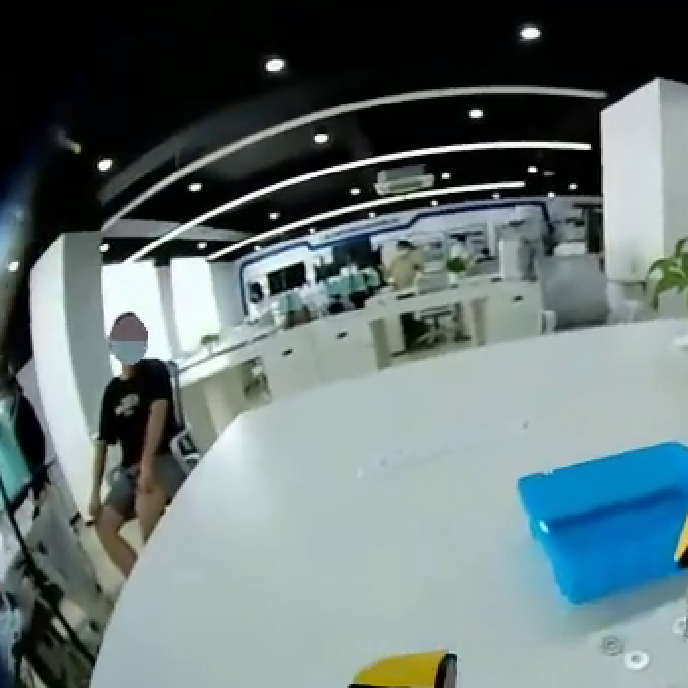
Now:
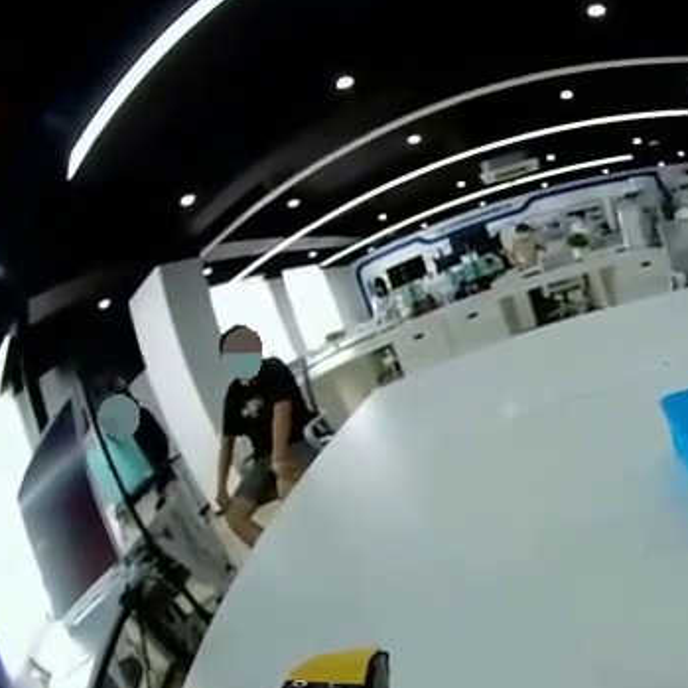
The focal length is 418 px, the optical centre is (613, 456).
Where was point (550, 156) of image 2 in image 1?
[446, 175]
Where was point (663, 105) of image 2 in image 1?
[566, 137]
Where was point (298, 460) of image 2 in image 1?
[159, 476]
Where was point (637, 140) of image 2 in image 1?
[533, 169]
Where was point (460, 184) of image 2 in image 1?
[354, 191]
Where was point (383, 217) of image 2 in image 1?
[275, 216]
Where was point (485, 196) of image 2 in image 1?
[376, 207]
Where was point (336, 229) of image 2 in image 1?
[228, 222]
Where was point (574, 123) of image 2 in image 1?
[477, 143]
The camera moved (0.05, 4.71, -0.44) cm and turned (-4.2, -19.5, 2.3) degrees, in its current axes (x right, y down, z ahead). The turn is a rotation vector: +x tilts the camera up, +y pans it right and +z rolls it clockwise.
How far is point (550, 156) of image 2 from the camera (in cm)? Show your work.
Same point in image 1: (446, 175)
Lens distortion: too large to triangulate
Estimated depth ≈ 417.3 cm
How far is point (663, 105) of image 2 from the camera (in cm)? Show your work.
Same point in image 1: (566, 137)
Lens distortion: too large to triangulate
Estimated depth ≈ 349.6 cm
